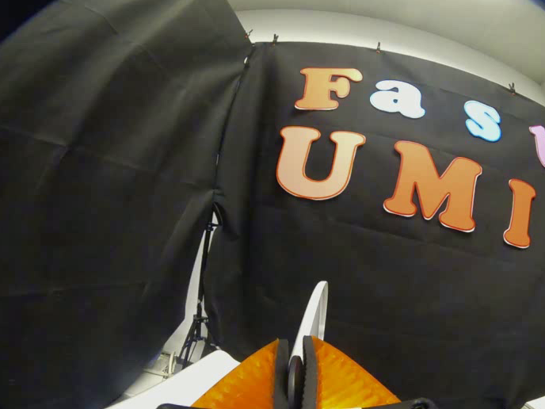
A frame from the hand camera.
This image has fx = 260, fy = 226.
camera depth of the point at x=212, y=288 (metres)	1.237
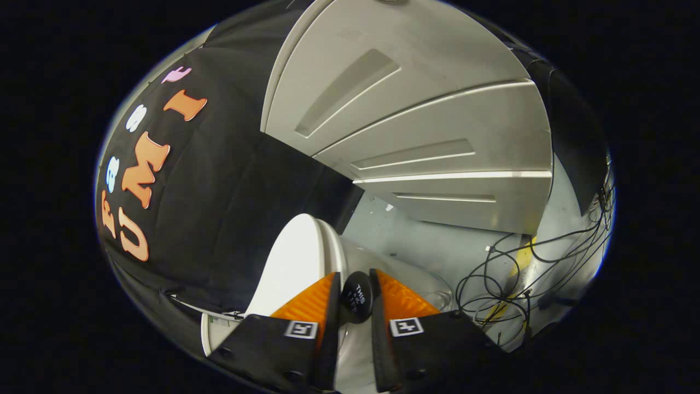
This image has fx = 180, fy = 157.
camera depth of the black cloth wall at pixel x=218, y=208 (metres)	0.739
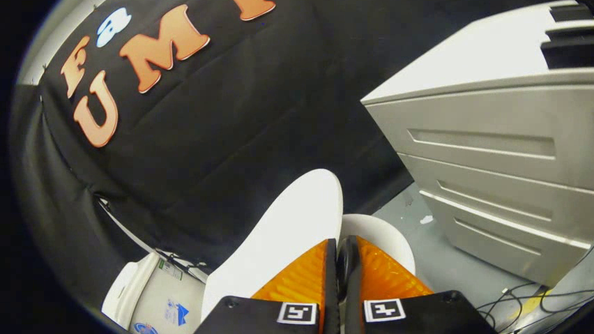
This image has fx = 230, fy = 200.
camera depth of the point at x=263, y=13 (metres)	0.820
